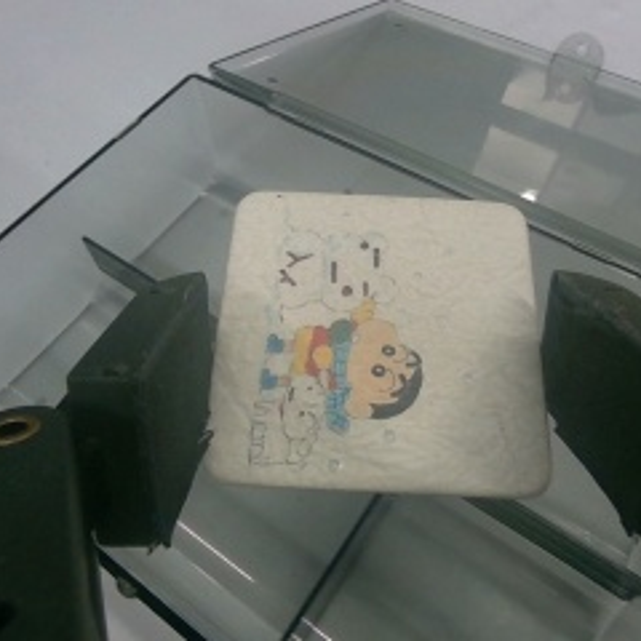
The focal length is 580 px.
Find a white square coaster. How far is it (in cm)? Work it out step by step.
Location: (377, 393)
Opposite edges: (217, 335), (537, 351)
Size in the image = √((537 − 217)² + (351 − 335)²) = 320 px
Physical size ≈ 5.0 cm
Distance = focal length × physical size / size in the image = 580 × 5.0 / 320 = 9.1 cm
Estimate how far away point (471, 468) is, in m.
0.08
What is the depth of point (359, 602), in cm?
14.4
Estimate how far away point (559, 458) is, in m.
0.16
